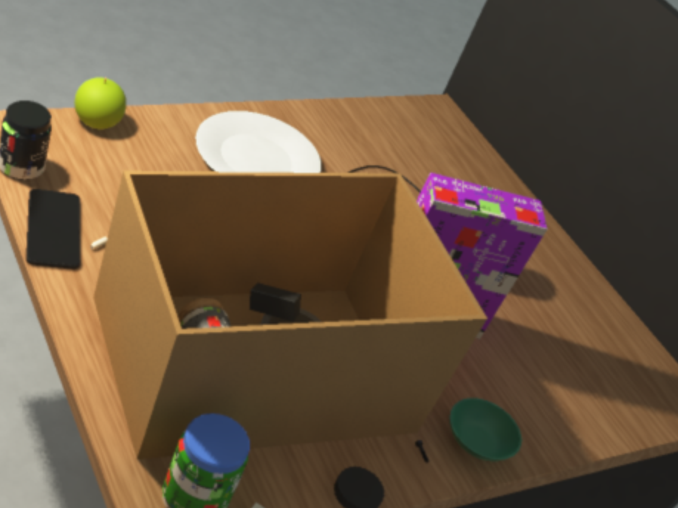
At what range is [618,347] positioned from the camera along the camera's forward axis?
1631 millimetres

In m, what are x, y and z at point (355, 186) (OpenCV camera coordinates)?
(0.021, -0.088, 1.369)

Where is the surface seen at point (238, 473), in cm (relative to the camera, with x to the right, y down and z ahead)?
(-10.7, 23.5, 110.3)

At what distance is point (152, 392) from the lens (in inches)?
44.37

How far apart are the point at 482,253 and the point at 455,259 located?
3.6 cm

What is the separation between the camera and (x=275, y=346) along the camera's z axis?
1124mm

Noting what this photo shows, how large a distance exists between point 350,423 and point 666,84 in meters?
0.734

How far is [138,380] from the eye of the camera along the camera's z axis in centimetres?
117.6

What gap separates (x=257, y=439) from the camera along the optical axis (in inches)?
49.04

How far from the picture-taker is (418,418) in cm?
134.1

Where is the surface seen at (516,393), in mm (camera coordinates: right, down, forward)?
(245, 195, 1482)

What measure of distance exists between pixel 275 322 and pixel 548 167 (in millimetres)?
674

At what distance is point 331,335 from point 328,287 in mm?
357

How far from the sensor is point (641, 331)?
66.14 inches

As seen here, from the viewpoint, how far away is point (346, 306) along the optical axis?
58.89 inches

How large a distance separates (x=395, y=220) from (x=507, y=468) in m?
0.352

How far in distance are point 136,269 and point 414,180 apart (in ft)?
2.384

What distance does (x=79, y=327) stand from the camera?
51.36 inches
